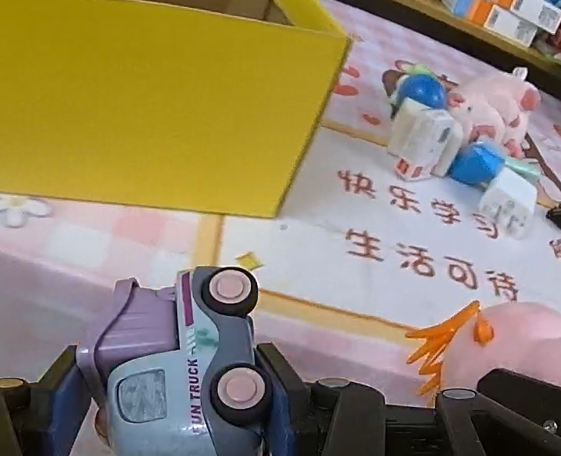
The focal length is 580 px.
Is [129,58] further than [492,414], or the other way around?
[129,58]

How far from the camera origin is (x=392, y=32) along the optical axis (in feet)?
2.350

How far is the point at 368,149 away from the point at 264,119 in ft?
0.589

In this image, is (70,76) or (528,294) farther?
(528,294)

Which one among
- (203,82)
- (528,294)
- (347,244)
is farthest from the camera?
(528,294)

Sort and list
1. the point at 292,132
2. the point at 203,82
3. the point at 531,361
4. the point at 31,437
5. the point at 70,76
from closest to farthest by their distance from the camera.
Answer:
the point at 31,437
the point at 531,361
the point at 70,76
the point at 203,82
the point at 292,132

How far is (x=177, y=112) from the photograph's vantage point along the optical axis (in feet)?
0.881

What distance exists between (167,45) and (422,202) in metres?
0.241

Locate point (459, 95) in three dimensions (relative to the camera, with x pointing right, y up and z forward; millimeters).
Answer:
(160, 113, 479)

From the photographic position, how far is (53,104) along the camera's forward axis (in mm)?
246

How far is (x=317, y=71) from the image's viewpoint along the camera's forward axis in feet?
0.901

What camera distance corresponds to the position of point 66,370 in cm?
11.5

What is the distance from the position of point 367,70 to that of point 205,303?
19.39 inches

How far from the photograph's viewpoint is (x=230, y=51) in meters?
0.252

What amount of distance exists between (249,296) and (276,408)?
0.107 ft

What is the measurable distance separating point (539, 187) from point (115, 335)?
0.494 meters

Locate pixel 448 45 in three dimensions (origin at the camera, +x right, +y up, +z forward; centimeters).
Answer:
(24.6, 25.3, 76.7)

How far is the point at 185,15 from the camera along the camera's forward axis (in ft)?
0.766

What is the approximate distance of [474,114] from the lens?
18.36 inches

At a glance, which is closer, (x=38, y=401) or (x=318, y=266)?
(x=38, y=401)

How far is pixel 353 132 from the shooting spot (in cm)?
46.0

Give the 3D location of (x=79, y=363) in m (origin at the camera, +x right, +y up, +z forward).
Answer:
(-0.045, -0.031, 0.123)

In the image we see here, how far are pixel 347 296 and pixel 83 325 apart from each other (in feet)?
0.463
